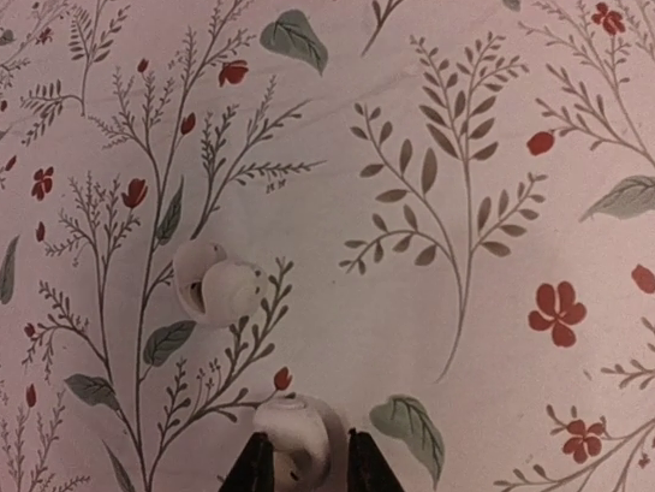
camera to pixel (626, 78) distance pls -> 101 millimetres
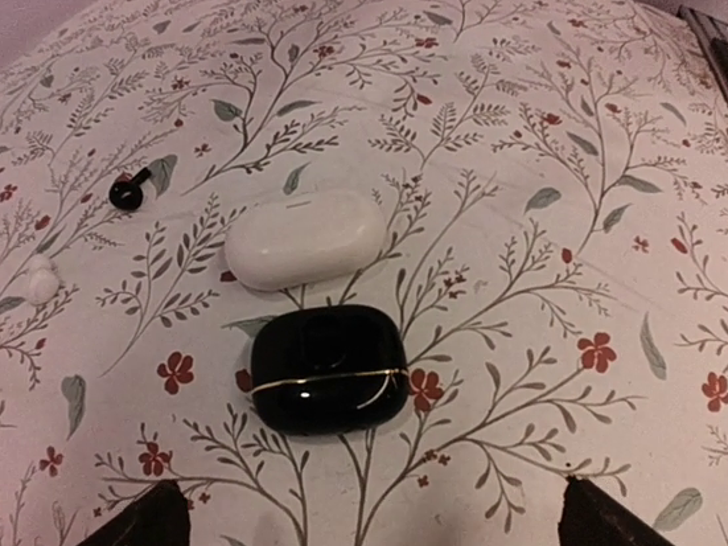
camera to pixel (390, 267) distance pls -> 190 millimetres
